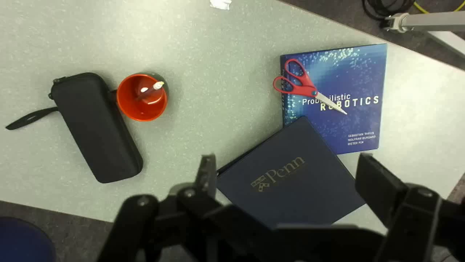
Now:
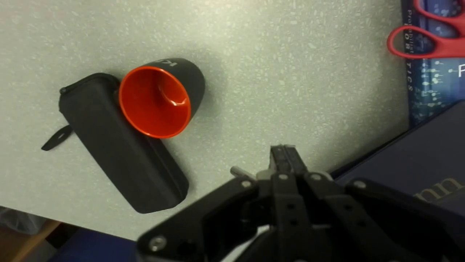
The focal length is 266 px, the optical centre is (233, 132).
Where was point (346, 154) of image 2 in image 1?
[250, 145]
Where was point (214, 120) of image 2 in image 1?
[169, 116]
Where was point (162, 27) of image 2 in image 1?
[145, 51]
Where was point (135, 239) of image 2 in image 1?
[80, 214]
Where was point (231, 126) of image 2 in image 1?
[181, 121]
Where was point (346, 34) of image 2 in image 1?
[254, 75]
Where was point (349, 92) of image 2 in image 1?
[254, 107]
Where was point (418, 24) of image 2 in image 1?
[286, 77]
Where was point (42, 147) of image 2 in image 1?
[6, 127]
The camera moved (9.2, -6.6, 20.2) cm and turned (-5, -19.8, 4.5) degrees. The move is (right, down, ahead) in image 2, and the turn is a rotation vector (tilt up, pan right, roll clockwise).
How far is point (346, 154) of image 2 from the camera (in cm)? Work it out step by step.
Same point in image 1: (250, 145)
Lens distortion: small
With the camera's turn undone = (250, 145) rotated by (5, 19.8, -4.5) degrees = (348, 116)
Disparity in y = 116 − 154 = -38 px
Pixels from centre = 116 − 132 = -16 px
Depth = (focal length × move down − pixels from centre × move ahead) ÷ disparity = (266 × (-6.6) − (-16) × 20.2) ÷ (-38) = (-1755.6 − (-323.2)) ÷ (-38) = -1432.4 ÷ (-38) = 37.7 cm
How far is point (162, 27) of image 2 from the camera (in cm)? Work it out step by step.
Same point in image 1: (145, 51)
Lens distortion: small
With the camera's turn undone = (145, 51) rotated by (5, 19.8, -4.5) degrees = (232, 34)
Disparity in x = 232 − 162 = 70 px
Pixels from centre = 232 − 233 = -1 px
Depth = (focal length × move right − pixels from centre × move ahead) ÷ disparity = (266 × 9.2 − (-1) × 20.2) ÷ 70 = (2447.2 − (-20.2)) ÷ 70 = 2467.4 ÷ 70 = 35.2 cm
